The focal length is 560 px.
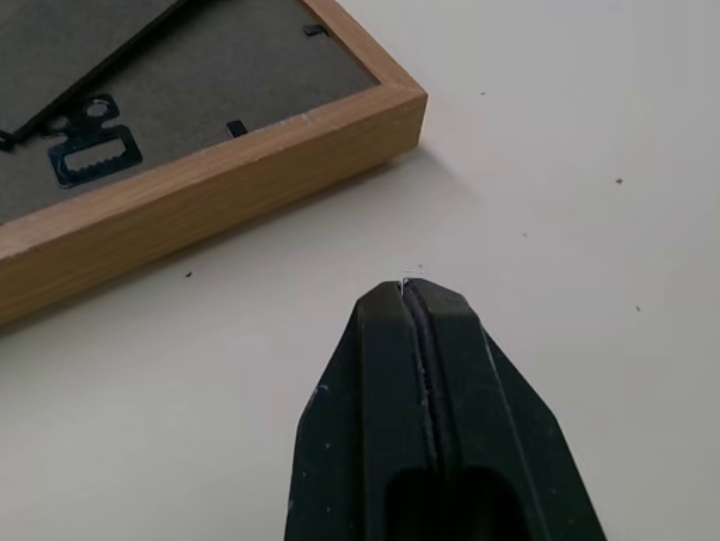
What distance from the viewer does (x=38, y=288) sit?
0.127m

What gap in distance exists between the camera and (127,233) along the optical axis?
0.130 m

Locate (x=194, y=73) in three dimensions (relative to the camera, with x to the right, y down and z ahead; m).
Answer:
(-0.047, -0.056, 0.155)

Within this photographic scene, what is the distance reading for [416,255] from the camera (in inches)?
6.08

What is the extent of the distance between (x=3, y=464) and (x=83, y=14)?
0.124 metres

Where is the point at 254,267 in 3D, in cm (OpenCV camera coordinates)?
(-2.8, -0.1, 14.8)

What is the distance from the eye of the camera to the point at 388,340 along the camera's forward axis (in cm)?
7.3

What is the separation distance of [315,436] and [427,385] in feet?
0.048

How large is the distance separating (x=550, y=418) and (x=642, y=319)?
0.312 ft

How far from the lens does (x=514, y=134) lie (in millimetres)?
183

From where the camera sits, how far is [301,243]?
0.154 meters

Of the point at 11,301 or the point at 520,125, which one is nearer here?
the point at 11,301

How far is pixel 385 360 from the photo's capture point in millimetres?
70

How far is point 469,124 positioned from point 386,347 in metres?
0.131

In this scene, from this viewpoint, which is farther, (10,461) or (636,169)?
(636,169)

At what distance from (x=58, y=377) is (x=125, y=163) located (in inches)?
2.09

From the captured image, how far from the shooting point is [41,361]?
0.421 ft

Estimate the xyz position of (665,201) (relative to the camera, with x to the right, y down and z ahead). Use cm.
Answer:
(9.4, -2.1, 17.1)

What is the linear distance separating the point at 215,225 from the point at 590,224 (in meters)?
0.108

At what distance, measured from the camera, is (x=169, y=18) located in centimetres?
16.8

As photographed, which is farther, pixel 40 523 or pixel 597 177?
pixel 597 177
